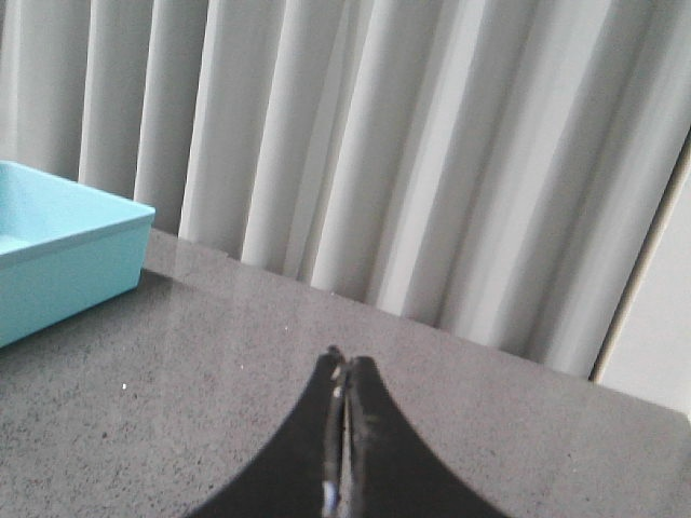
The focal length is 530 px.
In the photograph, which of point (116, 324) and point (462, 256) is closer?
point (116, 324)

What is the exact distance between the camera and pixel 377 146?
2.386ft

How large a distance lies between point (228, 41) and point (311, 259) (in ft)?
1.092

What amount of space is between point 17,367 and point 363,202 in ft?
1.491

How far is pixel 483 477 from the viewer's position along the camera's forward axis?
0.475 metres

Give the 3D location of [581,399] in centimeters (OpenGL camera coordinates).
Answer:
(28.1, -18.4, -64.5)

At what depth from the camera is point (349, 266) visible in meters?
0.782

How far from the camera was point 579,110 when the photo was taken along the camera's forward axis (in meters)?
0.640

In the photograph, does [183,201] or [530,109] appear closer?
[530,109]

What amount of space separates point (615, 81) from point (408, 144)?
26.2 centimetres

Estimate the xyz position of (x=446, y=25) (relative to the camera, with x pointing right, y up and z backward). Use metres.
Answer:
(0.124, 0.284, -0.680)

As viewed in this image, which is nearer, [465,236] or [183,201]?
[465,236]

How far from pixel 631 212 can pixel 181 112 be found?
65.4cm

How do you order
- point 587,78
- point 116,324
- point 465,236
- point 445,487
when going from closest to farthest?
1. point 445,487
2. point 116,324
3. point 587,78
4. point 465,236

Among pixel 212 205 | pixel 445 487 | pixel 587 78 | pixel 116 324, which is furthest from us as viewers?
pixel 212 205

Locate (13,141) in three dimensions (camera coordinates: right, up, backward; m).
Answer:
(-0.548, 0.172, -0.869)

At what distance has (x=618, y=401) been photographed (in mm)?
661

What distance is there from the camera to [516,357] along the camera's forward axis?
2.365ft

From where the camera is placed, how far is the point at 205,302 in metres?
0.674

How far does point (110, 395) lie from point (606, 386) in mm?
606

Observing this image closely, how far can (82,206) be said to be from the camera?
0.676 meters

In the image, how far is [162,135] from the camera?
834 mm

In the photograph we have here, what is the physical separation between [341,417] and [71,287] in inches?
21.50
